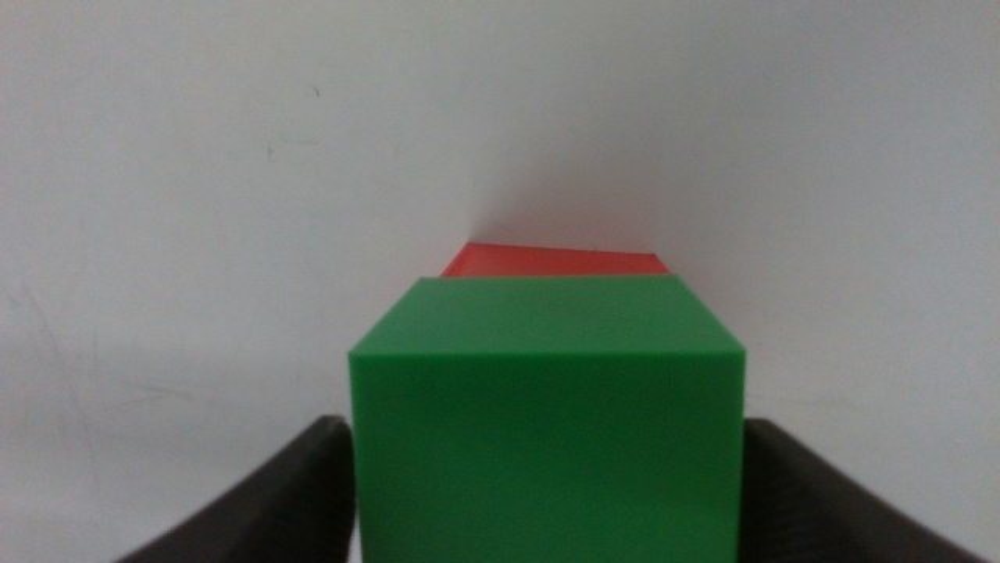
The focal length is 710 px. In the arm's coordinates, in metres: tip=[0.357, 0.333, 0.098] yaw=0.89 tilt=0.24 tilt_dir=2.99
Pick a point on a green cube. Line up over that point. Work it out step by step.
Green cube: at (547, 430)
Spot straight below the gripper: (539, 469)
Gap right in the image ≈ 0.003 m
Gap up in the image ≈ 0.014 m
Image right, in the arm's axes = (cos(yaw), sin(yaw)) = (cos(0.89), sin(0.89)) = (0.629, 0.777)
Image up, in the arm's axes = (-sin(yaw), cos(yaw)) = (-0.777, 0.629)
Move = gap right · image right + gap up · image up = 0.003 · (0.629, 0.777) + 0.014 · (-0.777, 0.629) = (-0.009, 0.011) m
Target = tip + move = (0.357, 0.333) + (-0.009, 0.011) = (0.348, 0.344) m
Length of the move = √((-0.009)² + 0.011²) = 0.014 m
Lined up before the move (within 0.02 m)? 0.014 < 0.02, so yes
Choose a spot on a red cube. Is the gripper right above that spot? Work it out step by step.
Red cube: at (555, 261)
Spot straight below the gripper: (539, 469)
Gap right in the image ≈ 0.000 m
Gap up in the image ≈ 0.027 m
Image right, in the arm's axes = (cos(yaw), sin(yaw)) = (cos(0.89), sin(0.89)) = (0.629, 0.777)
Image up, in the arm's axes = (-sin(yaw), cos(yaw)) = (-0.777, 0.629)
Move = gap right · image right + gap up · image up = 0.000 · (0.629, 0.777) + 0.027 · (-0.777, 0.629) = (-0.021, 0.017) m
Target = tip + move = (0.357, 0.333) + (-0.021, 0.017) = (0.336, 0.350) m
Length of the move = √((-0.021)² + 0.017²) = 0.027 m
Lined up (within 0.02 m)? 0.027 ≥ 0.02, so no
